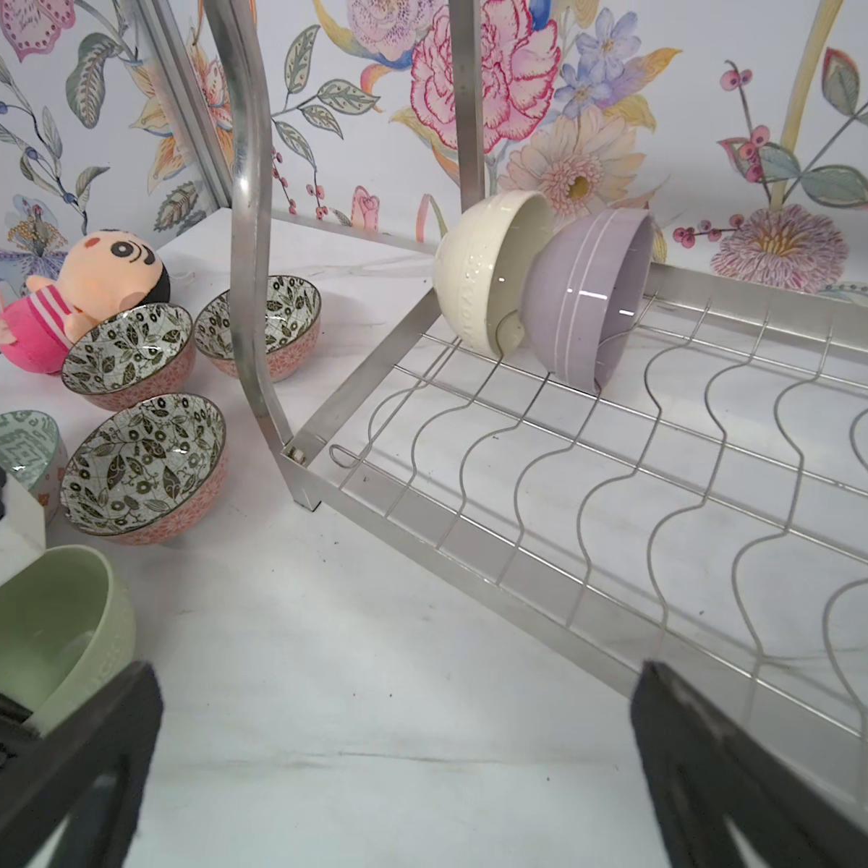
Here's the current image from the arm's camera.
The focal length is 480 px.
Input: Given the lilac bowl seen at <585, 281>, is the dish rack seen at <811, 511> left or right of it in the image?
Output: right
Input: Moving the gripper left: does that take it toward the pale green bowl seen at <45, 640>? Yes or no?
Output: yes
Input: Tell me: left or right, which way does the plain cream ceramic bowl seen at <503, 230> have to move in this photo to be in line with the gripper?
Output: left
Input: To reach the plain cream ceramic bowl seen at <503, 230>, which vertical direction in the picture must the dish rack seen at <811, 511> travel?
Output: up
